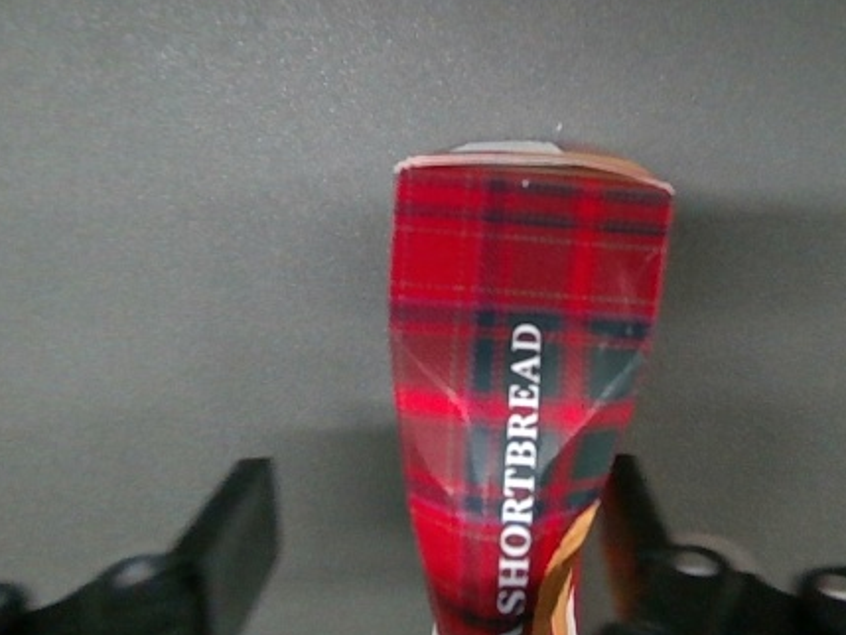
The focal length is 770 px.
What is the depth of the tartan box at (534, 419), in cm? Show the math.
Real size ≈ 3.6 cm
Edge pixels: (398, 412), (626, 424)
Size in the image = √((626 − 398)² + (424 − 412)²) = 228 px
Distance from the camera = focal length × real size / size in the image = 770 × 3.6 / 228 = 12.2 cm
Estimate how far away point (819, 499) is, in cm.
22.7
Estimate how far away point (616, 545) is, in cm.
13.1
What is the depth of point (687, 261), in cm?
21.9
